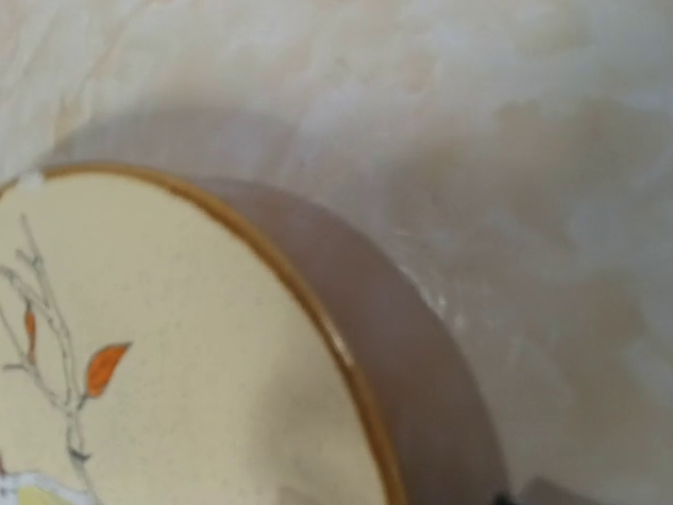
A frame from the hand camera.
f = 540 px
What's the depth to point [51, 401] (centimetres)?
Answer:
I'd say 14.3 centimetres.
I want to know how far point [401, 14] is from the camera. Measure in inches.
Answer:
The camera is 4.6 inches from point [401, 14].
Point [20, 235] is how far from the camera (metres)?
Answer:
Roughly 0.141 metres from the viewpoint.
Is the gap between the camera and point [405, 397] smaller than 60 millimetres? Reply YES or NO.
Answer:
NO
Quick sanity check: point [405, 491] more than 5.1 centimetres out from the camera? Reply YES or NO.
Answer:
YES
